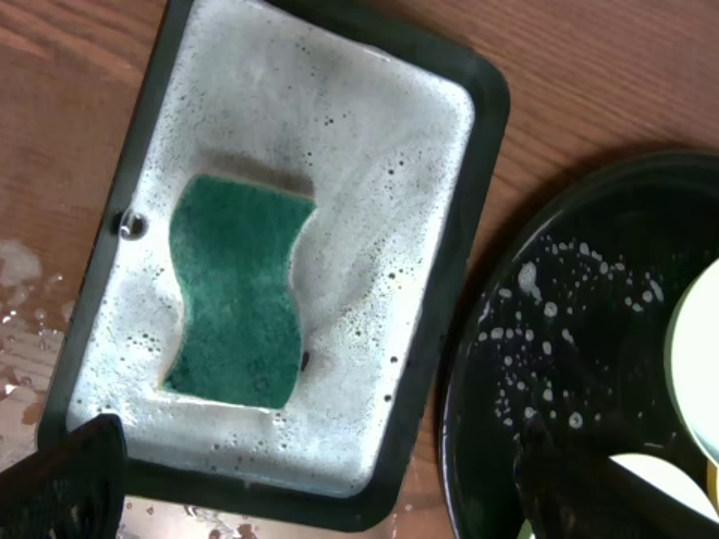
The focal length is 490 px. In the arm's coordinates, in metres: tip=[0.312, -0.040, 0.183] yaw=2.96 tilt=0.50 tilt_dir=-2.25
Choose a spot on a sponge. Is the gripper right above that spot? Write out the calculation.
Sponge: at (238, 292)
Where the gripper would land: (241, 329)
Gap right in the picture ≈ -0.001 m
Gap up in the picture ≈ 0.019 m
Picture right, in the arm's axes = (cos(yaw), sin(yaw)) = (cos(2.96), sin(2.96)) = (-0.984, 0.181)
Picture up, in the arm's axes = (-sin(yaw), cos(yaw)) = (-0.181, -0.984)
Move = gap right × picture right + gap up × picture up = -0.001 × (-0.984, 0.181) + 0.019 × (-0.181, -0.984) = (-0.002, -0.019) m
Goal = tip + move = (0.312, -0.040) + (-0.002, -0.019) = (0.310, -0.059) m
Distance to move = √((-0.002)² + (-0.019)²) = 0.019 m
Lined up (within 0.02 m)? 0.019 < 0.02, so yes
